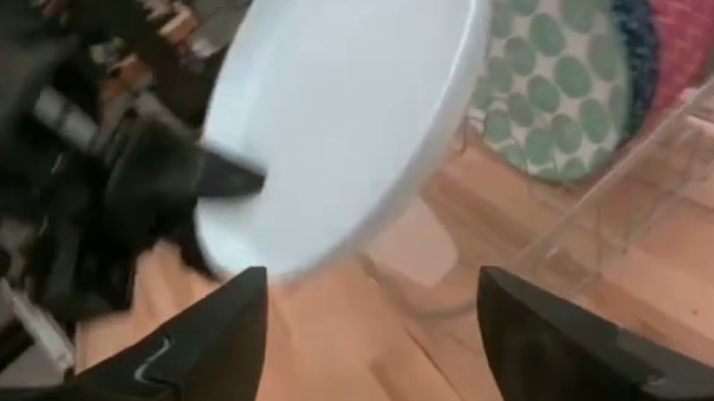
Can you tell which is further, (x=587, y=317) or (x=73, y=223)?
(x=73, y=223)

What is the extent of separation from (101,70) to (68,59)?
1.8cm

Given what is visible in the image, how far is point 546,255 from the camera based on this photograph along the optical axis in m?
0.391

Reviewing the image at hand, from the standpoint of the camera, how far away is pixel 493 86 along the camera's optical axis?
1.482 ft

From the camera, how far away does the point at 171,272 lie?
63.6 centimetres

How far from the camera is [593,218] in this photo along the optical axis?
393 mm

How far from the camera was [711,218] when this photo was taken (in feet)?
1.146

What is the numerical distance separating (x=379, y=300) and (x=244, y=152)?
8.66 inches

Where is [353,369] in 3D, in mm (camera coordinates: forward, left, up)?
(410, 3, -145)

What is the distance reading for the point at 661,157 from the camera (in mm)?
401

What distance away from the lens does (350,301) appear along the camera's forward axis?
460 millimetres

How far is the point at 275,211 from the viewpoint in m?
0.233

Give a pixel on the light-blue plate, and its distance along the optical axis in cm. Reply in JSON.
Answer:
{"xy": [347, 106], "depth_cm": 22.8}

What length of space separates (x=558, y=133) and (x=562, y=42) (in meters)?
0.078

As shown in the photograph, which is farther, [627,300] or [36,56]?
[627,300]

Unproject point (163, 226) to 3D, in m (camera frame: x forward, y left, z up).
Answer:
(0.275, 0.113, -0.015)

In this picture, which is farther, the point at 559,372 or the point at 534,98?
the point at 534,98

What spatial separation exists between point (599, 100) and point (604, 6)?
6.9 centimetres
